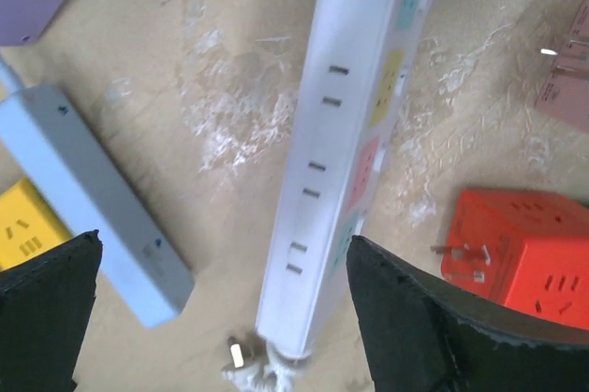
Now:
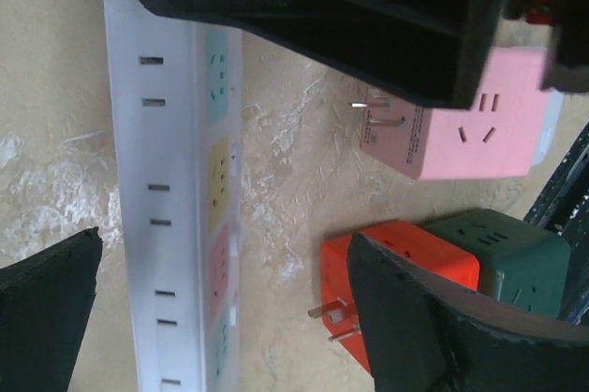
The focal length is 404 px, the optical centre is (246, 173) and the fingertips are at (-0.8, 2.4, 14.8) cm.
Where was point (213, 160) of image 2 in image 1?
[388, 64]
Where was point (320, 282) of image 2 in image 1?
[448, 231]
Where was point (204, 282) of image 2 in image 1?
[352, 168]
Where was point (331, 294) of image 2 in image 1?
[458, 242]
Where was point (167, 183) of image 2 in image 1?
[347, 67]
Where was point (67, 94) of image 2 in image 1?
[268, 0]
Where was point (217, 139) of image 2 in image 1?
[397, 47]
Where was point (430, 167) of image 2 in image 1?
out of view
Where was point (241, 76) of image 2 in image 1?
[429, 3]
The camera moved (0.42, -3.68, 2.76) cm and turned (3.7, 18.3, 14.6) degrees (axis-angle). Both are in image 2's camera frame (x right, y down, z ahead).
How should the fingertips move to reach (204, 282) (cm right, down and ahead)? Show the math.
Same point in image 1: (352, 168)
Lens distortion: small
Without the rotation = (352, 168) rotated by (-3.7, -18.3, -14.6) degrees = (221, 184)
Parallax in y = 184 - 282 = -98 px
Pixels from centre = 184 - 173 = 11 px
Depth = (focal length * move down - pixels from centre * move ahead) / parallax = (404 * (-3.68) - 11 * 2.76) / (-98) = (-1486.72 - 30.36) / (-98) = -1517.08 / (-98) = 15.5 cm
Right of the camera = (x - centre x) * depth / focal length = (204 - 246) * 15.5 / 404 = -1.6 cm
Down from the camera = (y - centre y) * depth / focal length = (282 - 173) * 15.5 / 404 = 4.2 cm
Offset = (right, down, depth) - fingertips = (-1.6, 4.2, 15.5) - (-0.8, 2.4, 14.8) = (-0.8, 1.8, 0.7) cm
Between the fingers? maybe
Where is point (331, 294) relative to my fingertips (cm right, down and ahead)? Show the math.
Same point in image 1: (458, 242)
Lens distortion: small
Without the rotation = (458, 242) rotated by (-3.7, -18.3, -14.6) degrees = (327, 225)
Parallax in y = 225 - 294 = -69 px
Pixels from centre = 225 - 173 = 52 px
Depth = (focal length * move down - pixels from centre * move ahead) / parallax = (404 * (-3.68) - 52 * 2.76) / (-69) = (-1486.72 - 143.52) / (-69) = -1630.24 / (-69) = 23.6 cm
Right of the camera = (x - centre x) * depth / focal length = (331 - 246) * 23.6 / 404 = 5.0 cm
Down from the camera = (y - centre y) * depth / focal length = (294 - 173) * 23.6 / 404 = 7.1 cm
Offset = (right, down, depth) - fingertips = (5.0, 7.1, 23.6) - (-0.8, 2.4, 14.8) = (5.8, 4.7, 8.8) cm
Between the fingers? no
